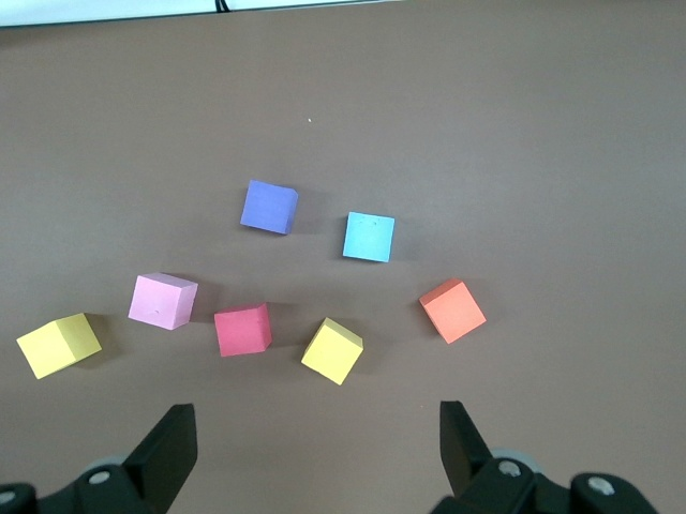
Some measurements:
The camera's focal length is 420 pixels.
If this photo were rotated 90 degrees counterclockwise, would the pink block at (163, 297) end up nearer the bottom or top?
Options: bottom | top
bottom
For someone opposite the camera, to bring the pink block at (163, 297) closer to the yellow block at (334, 348), should I say move it to your right or left?
Options: left | right
left
